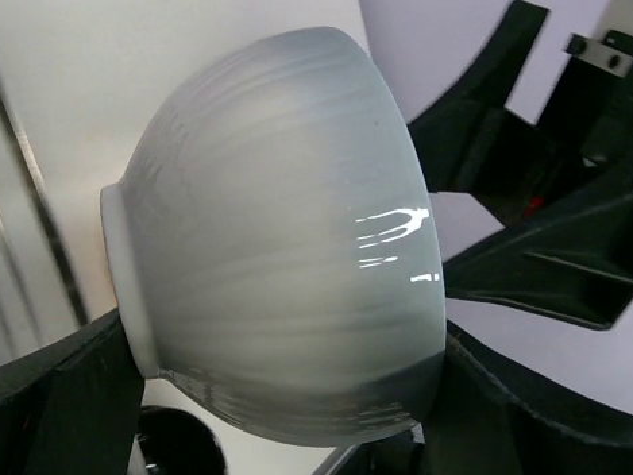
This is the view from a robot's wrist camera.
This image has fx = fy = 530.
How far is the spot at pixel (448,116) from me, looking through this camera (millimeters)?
Seen from the camera, the spot at pixel (448,116) lies at a depth of 261 millimeters.

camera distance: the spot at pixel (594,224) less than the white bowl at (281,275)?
Nope.

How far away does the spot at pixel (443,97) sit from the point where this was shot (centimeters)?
Relative to the camera, the spot at pixel (443,97) sits at a depth of 27 centimeters.

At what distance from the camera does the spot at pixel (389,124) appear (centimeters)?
The spot at pixel (389,124) sits 11 centimeters from the camera.

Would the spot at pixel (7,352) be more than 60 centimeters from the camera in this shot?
Nope.

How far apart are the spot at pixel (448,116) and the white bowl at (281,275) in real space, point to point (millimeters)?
The white bowl at (281,275) lies at a distance from the spot at pixel (448,116) of about 184 millimeters.

